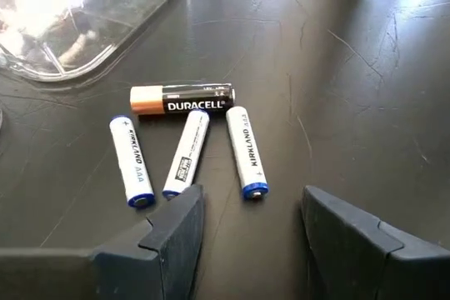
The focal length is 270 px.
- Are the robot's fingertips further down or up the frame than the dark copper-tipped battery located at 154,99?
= down
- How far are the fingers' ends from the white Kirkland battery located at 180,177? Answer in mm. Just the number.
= 31
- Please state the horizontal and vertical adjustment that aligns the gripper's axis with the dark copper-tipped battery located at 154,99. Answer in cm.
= left: 4.4 / up: 3.6
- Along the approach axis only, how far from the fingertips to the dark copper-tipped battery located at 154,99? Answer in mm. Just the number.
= 29
